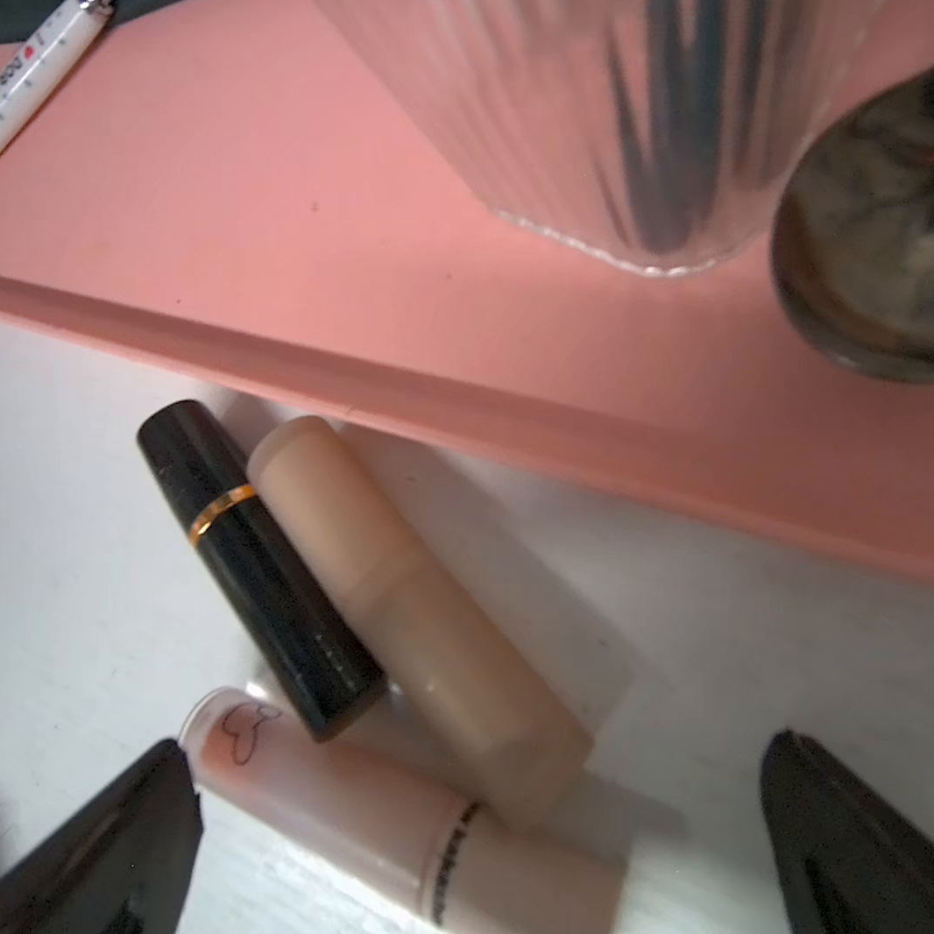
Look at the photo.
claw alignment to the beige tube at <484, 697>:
Right by 0.0 cm / up by 0.4 cm
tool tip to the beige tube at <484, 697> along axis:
0.9 cm
